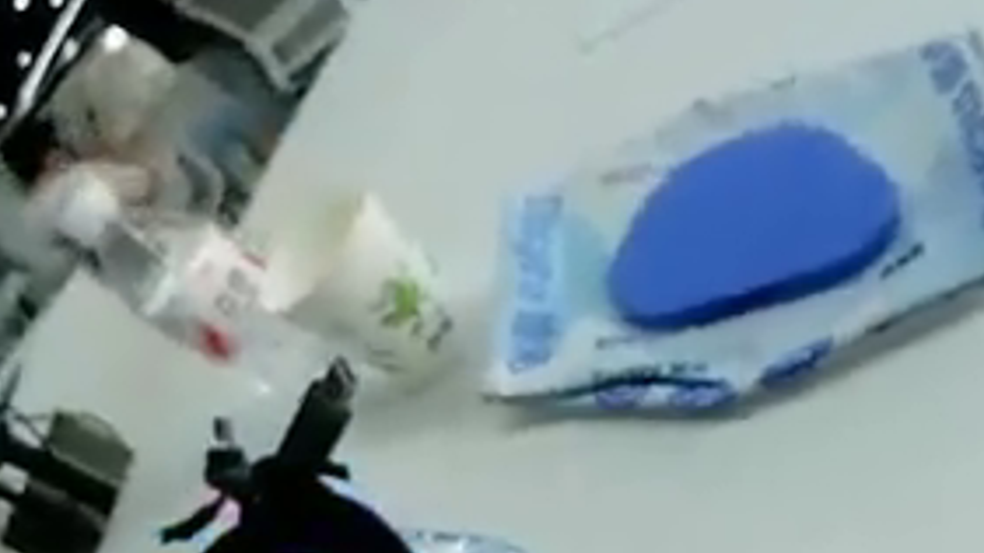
- An arrow in the image starts at the paper cup located at <351, 278> and ends at the blue disc located at <772, 218>. Ignoring vertical movement, which way does it point, right or left?
- Right
- If the blue disc located at <772, 218> and the paper cup located at <351, 278> swapped places, would the blue disc located at <772, 218> end up farther right in the picture?
- No
